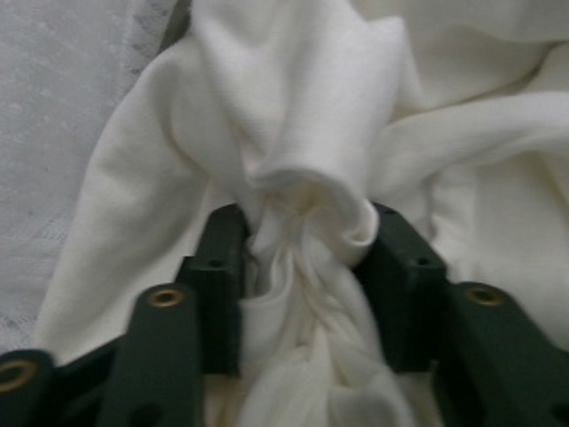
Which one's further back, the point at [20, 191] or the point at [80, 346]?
The point at [20, 191]

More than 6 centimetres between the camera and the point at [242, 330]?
Yes

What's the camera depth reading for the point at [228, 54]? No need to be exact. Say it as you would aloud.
Eight centimetres

